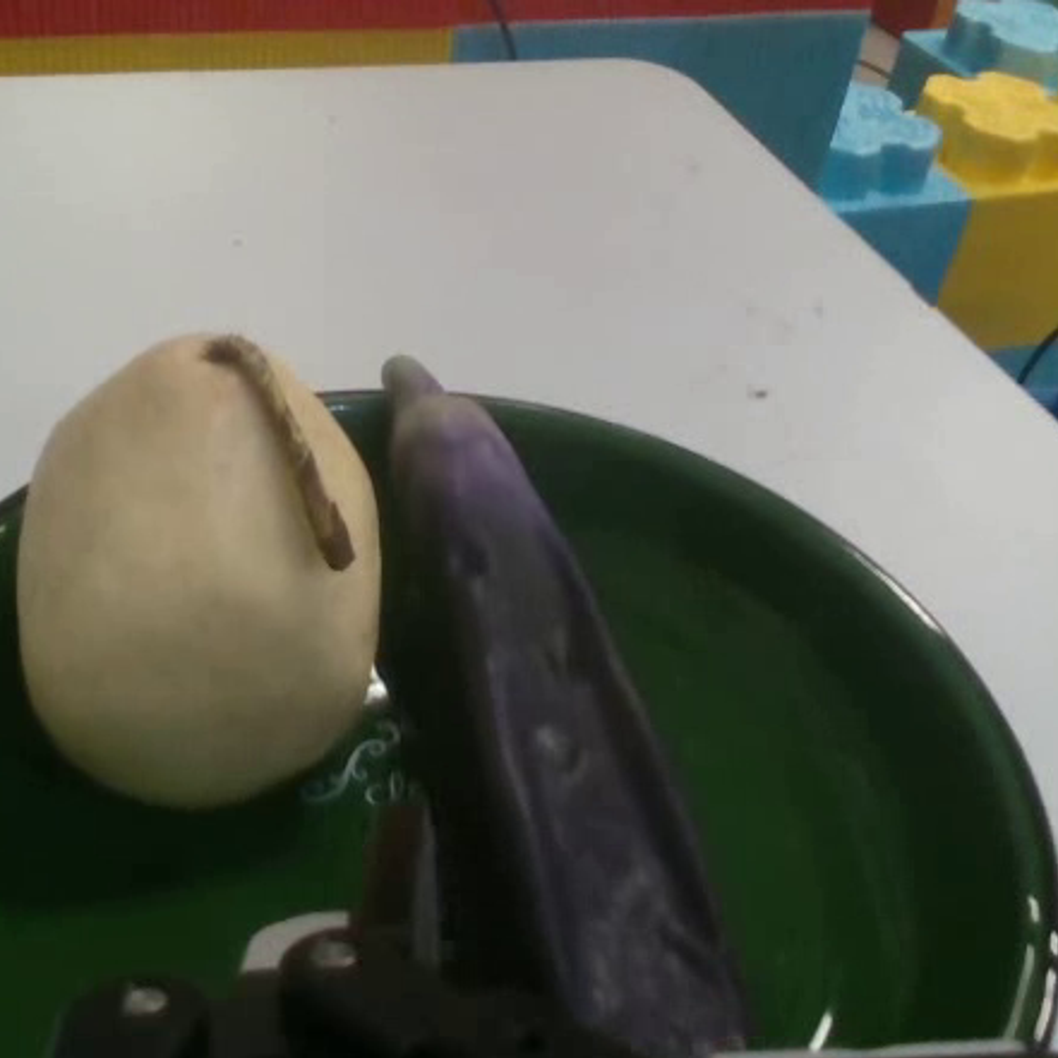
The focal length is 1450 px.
> Find the depth of the beige egg-shaped toy potato. [cm]
24.1 centimeters
> Please tell me the depth of the long purple eggplant as seen from the camera. [cm]
23.8 centimeters
> Please determine how far apart the green plate at (864,797) and the long purple eggplant at (576,898) are. [cm]
8.9 centimeters
> How broad is the beige egg-shaped toy potato, in cm?
6.3 centimeters
> For this image, determine the depth of the green plate. [cm]
30.1 centimeters
